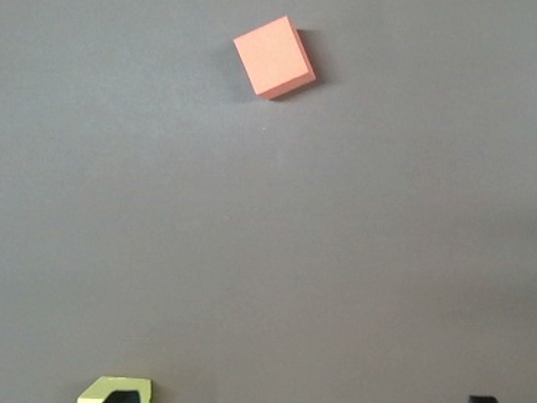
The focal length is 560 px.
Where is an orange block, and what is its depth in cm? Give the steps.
Pixel: (270, 50)
Edge pixels: (247, 71), (302, 47)
Size in the image = √((302 - 247)² + (71 - 47)²) = 60 px
True size ≈ 6.1 cm
Depth = focal length × true size / size in the image = 560 × 6.1 / 60 = 56.9 cm
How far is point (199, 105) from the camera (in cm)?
63.0
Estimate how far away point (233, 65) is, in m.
0.62
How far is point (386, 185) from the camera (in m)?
0.63
